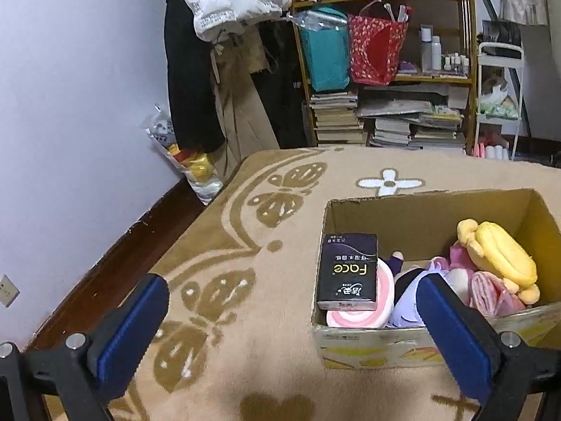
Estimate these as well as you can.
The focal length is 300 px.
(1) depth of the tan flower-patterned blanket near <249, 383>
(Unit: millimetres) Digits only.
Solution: 264
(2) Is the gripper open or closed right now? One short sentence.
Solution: The gripper is open, with its two jaws well apart.
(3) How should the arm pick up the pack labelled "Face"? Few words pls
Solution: Grip the sides gently, don't crush it
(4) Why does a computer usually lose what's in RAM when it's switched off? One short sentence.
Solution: Ordinary RAM is volatile, so it needs power to hold its data.
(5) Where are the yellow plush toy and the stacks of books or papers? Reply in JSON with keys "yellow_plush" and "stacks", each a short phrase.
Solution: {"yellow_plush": "in the open box, on the right side", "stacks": "on the shelves in the background"}
